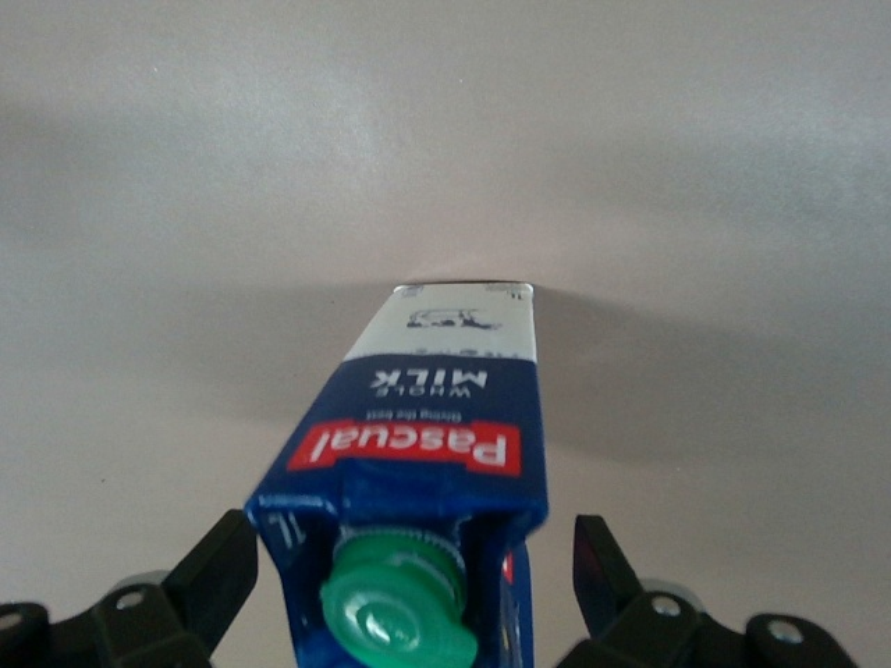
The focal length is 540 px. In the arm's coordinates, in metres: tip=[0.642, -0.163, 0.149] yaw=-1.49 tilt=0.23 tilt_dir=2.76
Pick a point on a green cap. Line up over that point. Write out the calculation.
Green cap: at (394, 592)
Going straight down, the gripper lands at: (459, 371)
Error right in the picture ≈ 0.005 m (as if seen from straight overhead; perspective puts the point's pixel left of the landing spot)
Error up in the picture ≈ 0.029 m (as if seen from straight overhead; perspective puts the point's pixel below the landing spot)
Picture right, in the arm's axes = (cos(yaw), sin(yaw)) = (cos(-1.49), sin(-1.49)) = (0.081, -0.997)
Picture up, in the arm's axes = (-sin(yaw), cos(yaw)) = (0.997, 0.081)
Move = error right * picture right + error up * picture up = 0.005 * (0.081, -0.997) + 0.029 * (0.997, 0.081) = (0.029, -0.003) m
New position = tip + move = (0.642, -0.163) + (0.029, -0.003) = (0.671, -0.166) m
Length of the move = sqrt(0.029^2 + (-0.003)^2) = 0.029 m
Lined up before the move (within 0.02 m)? 0.029 >= 0.02, so no
